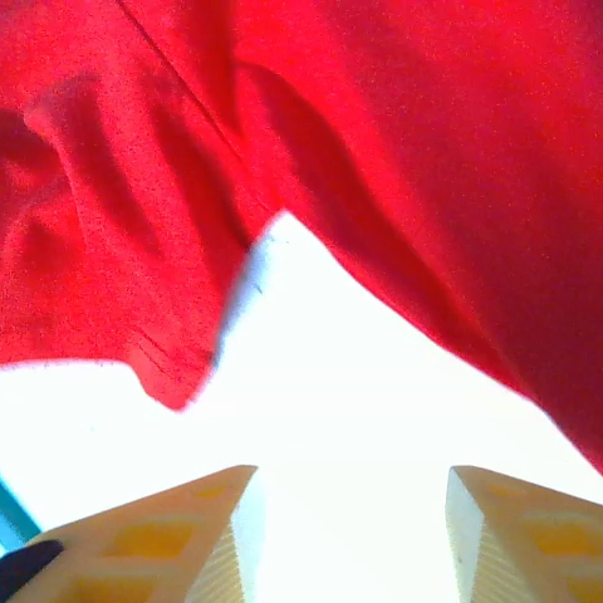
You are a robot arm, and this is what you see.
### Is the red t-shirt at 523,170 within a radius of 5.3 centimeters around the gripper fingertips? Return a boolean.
false

